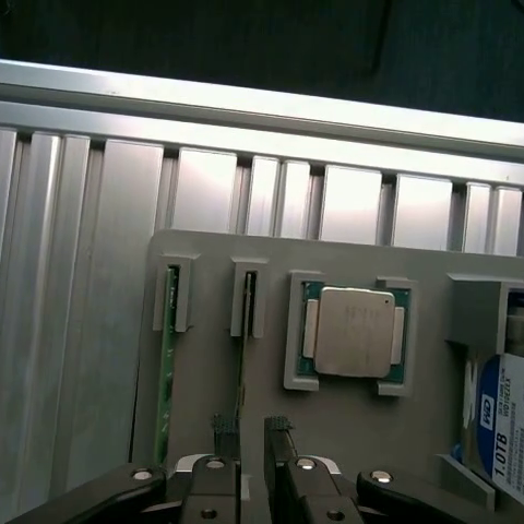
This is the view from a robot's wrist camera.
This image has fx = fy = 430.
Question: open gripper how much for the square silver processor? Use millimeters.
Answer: Approximately 37 millimeters

